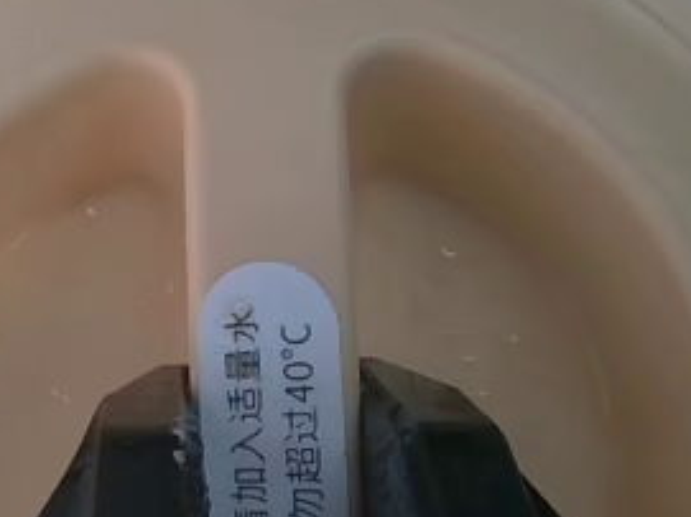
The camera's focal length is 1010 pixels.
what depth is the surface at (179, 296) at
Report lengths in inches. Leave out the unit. 4.3
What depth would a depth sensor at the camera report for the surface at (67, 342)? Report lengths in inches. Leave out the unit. 4.6
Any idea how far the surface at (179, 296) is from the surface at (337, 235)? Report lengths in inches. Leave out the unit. 0.8
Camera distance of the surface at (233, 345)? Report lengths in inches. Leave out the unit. 3.6
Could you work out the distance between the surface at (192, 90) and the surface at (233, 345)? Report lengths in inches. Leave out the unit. 1.2
